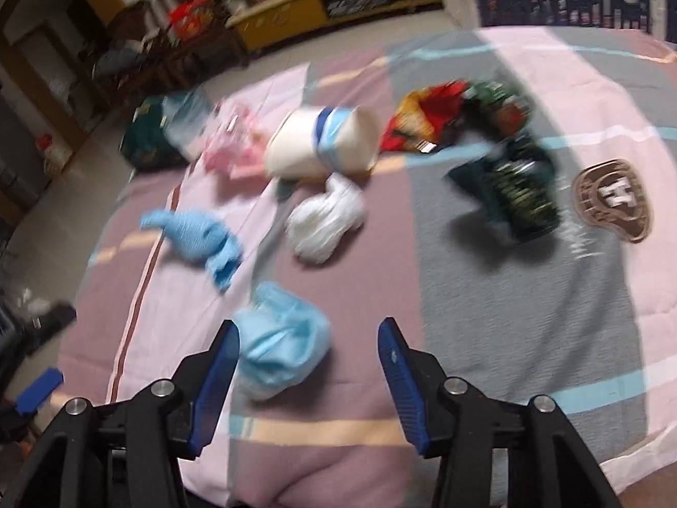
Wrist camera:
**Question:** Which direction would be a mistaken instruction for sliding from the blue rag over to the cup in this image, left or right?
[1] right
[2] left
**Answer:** 2

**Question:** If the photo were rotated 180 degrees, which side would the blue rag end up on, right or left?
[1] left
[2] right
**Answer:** 2

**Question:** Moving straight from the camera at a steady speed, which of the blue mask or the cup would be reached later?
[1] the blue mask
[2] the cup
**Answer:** 2

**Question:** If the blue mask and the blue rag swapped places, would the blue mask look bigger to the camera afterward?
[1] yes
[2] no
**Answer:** 2

